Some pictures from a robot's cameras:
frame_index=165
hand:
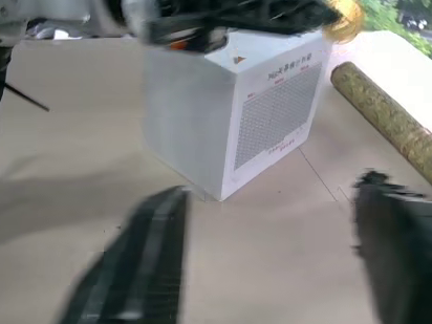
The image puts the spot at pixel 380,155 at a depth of 507 millimeters.
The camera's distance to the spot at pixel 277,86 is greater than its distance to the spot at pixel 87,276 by 323 millimeters.
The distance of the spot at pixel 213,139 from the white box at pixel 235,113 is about 37 millimeters.
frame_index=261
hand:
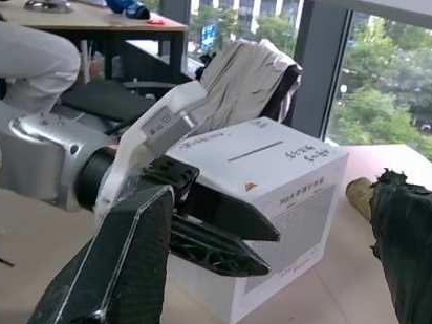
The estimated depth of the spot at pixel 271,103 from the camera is 933 millimeters.
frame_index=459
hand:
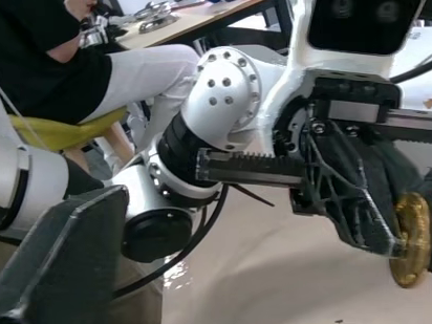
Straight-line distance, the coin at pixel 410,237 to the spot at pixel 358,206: 17 millimeters.
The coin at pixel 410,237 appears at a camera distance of 91 millimeters.
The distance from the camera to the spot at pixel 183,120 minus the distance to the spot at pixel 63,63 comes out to -764 millimeters.
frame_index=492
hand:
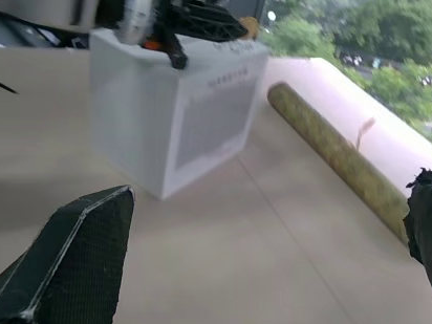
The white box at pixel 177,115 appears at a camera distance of 387 millimeters.
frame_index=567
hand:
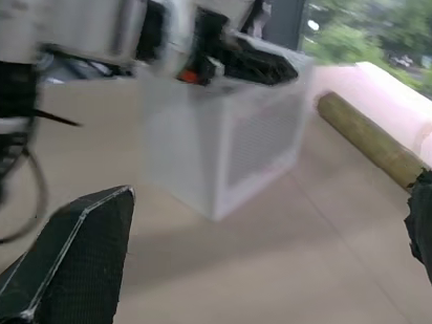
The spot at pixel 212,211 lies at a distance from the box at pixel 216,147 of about 80 millimeters.
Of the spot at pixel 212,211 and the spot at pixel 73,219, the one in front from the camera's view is the spot at pixel 73,219.
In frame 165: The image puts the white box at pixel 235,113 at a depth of 359 millimeters.
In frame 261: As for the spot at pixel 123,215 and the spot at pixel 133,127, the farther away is the spot at pixel 133,127.
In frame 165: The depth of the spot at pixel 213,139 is 384 millimeters.
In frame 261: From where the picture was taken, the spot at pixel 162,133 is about 239 millimeters away.
